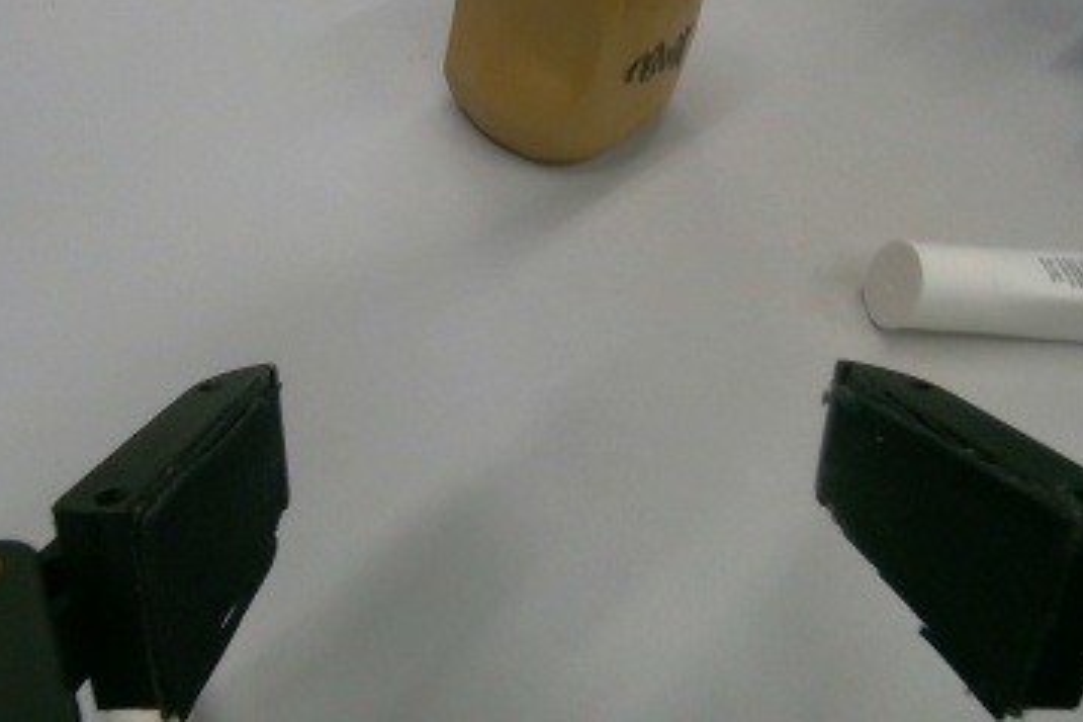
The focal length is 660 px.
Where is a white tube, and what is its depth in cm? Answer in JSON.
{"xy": [954, 289], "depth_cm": 17.2}
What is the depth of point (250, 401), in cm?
8.4
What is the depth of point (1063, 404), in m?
0.178
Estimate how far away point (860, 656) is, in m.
0.138
